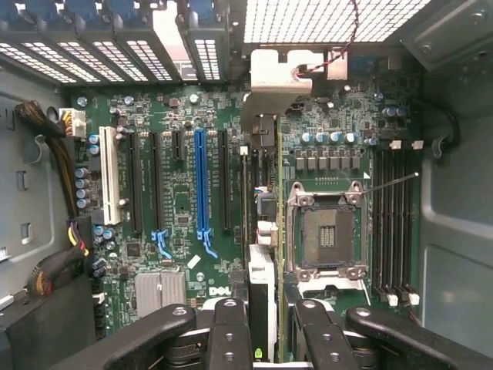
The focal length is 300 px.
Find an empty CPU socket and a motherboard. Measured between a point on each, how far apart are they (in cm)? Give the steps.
Empty CPU socket: at (324, 235), depth ≈ 28.6 cm
Motherboard: at (185, 230), depth ≈ 28.2 cm
Gap in the image plane ≈ 13.0 cm
Depth gap = 28.6 - 28.2 = 0.4 cm
Distance = √(gap in the image plane² + depth gap²) = √(13.0² + 0.4²) = 13.0 cm
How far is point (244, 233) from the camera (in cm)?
27.9
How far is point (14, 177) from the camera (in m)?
0.210
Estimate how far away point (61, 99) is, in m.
0.265
